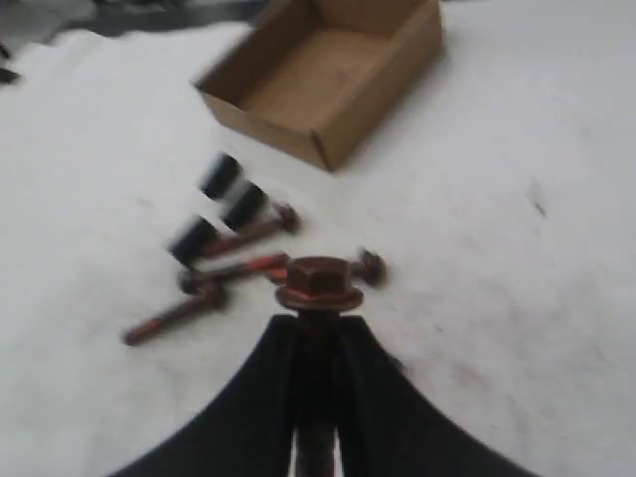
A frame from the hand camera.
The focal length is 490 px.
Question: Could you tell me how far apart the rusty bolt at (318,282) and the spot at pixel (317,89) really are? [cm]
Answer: That's roughly 35.4 centimetres.

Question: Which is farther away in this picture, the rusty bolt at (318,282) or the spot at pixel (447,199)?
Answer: The spot at pixel (447,199), it's more distant.

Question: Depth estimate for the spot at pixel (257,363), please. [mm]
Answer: It's 91 millimetres away.

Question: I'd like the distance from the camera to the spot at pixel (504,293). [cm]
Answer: The depth is 26.5 centimetres.

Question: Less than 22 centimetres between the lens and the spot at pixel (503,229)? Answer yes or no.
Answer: No

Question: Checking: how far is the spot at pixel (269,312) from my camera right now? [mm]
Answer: It's 308 millimetres away.

